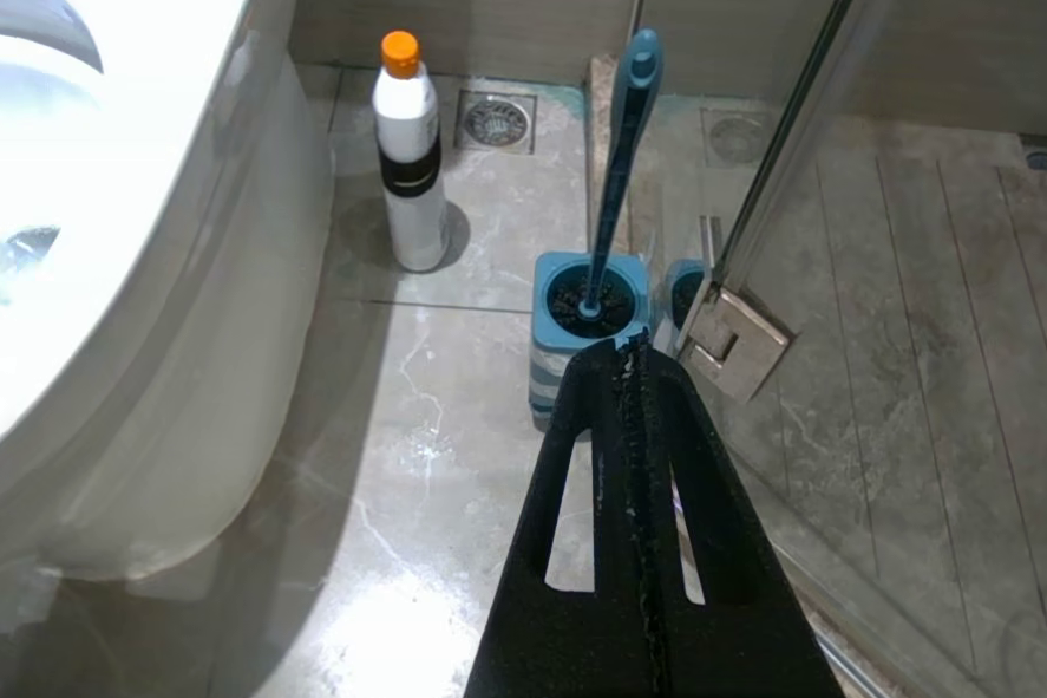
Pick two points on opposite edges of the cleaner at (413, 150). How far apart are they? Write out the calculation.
Physical size ≈ 5.6 cm
Endpoints: (379, 154), (440, 147)
Apparent size = √((440 − 379)² + (154 − 147)²) = 61 px
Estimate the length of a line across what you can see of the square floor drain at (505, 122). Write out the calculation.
Physical size ≈ 9.4 cm
Endpoints: (457, 119), (532, 125)
Apparent size = √((532 − 457)² + (125 − 119)²) = 75 px
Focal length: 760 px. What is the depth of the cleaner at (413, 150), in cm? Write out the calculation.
Distance = focal length × physical size ÷ apparent size = 760 × 5.6 ÷ 61 = 69.8 cm
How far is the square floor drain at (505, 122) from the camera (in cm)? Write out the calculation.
Distance = focal length × physical size ÷ apparent size = 760 × 9.4 ÷ 75 = 95.3 cm
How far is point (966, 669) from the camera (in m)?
0.680
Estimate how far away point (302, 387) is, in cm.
76.9
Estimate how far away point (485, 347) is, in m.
0.807
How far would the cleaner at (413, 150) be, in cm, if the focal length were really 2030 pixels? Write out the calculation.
Distance = focal length × physical size ÷ apparent size = 2030 × 5.6 ÷ 61 = 186.4 cm
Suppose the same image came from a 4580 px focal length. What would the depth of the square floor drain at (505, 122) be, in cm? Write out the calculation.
Distance = focal length × physical size ÷ apparent size = 4580 × 9.4 ÷ 75 = 574.0 cm
